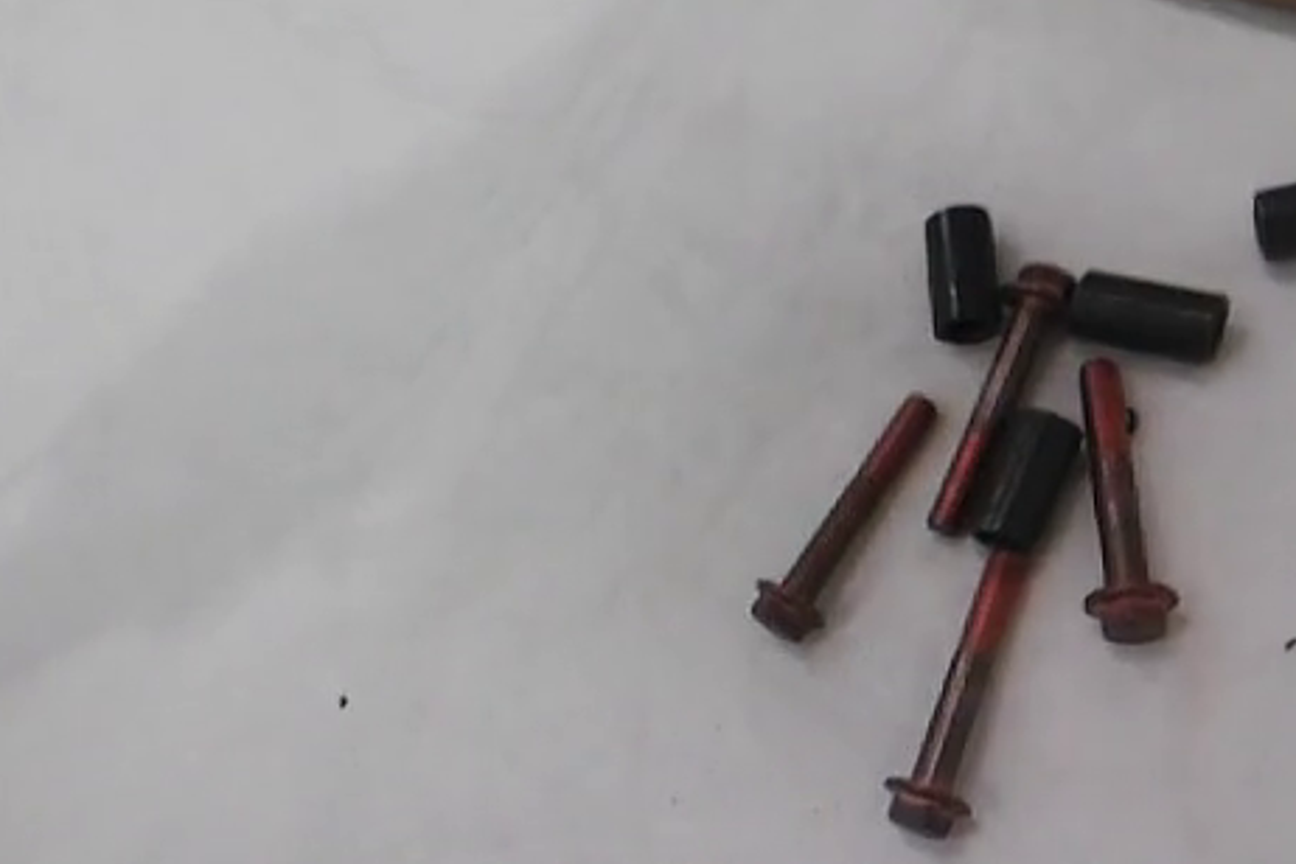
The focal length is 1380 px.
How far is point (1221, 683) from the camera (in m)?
0.31
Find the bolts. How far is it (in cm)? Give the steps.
Location: (845, 520)
Endpoints: (774, 634), (904, 398)
Apparent span = √((904 − 774)² + (634 − 398)²) = 269 px
Physical span ≈ 7.1 cm
Depth = focal length × physical span ÷ apparent span = 1380 × 7.1 ÷ 269 = 36.4 cm
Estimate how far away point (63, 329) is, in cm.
51.3
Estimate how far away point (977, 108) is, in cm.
38.7
